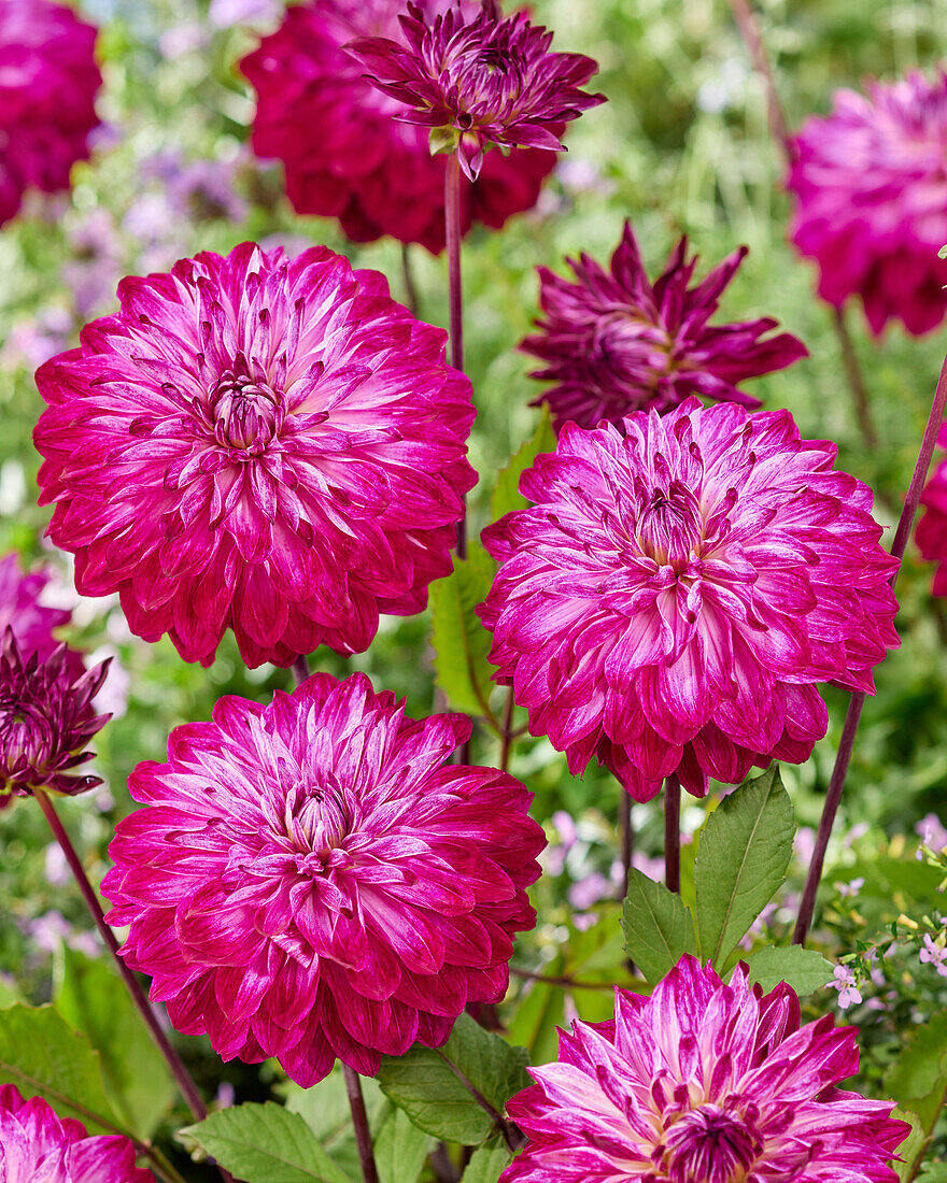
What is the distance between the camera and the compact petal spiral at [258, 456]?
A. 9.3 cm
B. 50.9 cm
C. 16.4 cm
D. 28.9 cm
B.
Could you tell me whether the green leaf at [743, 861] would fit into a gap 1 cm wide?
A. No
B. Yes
A.
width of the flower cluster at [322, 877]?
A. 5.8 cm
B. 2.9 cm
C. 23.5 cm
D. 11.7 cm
D.
